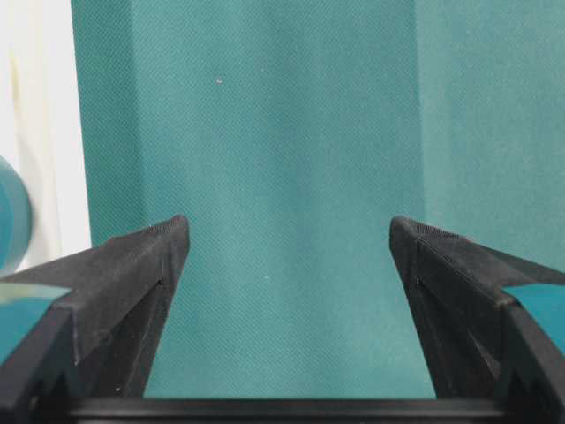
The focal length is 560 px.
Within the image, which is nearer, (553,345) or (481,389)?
(553,345)

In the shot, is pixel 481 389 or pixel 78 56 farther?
pixel 78 56

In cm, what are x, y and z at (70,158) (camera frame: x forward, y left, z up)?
(20.3, 7.3, 1.8)

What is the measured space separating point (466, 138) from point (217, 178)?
0.359 ft

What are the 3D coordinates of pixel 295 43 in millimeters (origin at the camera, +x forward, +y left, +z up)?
(242, -10, 71)

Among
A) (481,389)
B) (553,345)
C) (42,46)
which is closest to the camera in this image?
(553,345)

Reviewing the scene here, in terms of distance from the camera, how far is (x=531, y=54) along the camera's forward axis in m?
0.242

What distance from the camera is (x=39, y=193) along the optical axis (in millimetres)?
242

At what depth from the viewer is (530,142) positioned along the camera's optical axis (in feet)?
0.798

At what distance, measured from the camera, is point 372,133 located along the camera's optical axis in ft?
0.799

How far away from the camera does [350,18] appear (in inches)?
9.53

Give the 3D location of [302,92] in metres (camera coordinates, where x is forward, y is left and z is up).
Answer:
(0.243, -0.013, 0.050)

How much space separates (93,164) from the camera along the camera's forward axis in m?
0.243

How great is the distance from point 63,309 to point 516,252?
0.206m

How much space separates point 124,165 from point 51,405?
16.2 centimetres

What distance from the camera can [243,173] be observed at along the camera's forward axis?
244 millimetres

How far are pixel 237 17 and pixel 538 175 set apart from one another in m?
0.148

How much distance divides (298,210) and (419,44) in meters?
0.089

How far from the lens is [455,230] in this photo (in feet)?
0.802

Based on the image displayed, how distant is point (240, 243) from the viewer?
245 millimetres

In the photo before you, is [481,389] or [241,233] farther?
[241,233]

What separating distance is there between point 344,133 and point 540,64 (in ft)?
0.296

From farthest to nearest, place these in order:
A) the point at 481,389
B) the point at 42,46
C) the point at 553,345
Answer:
the point at 42,46
the point at 481,389
the point at 553,345
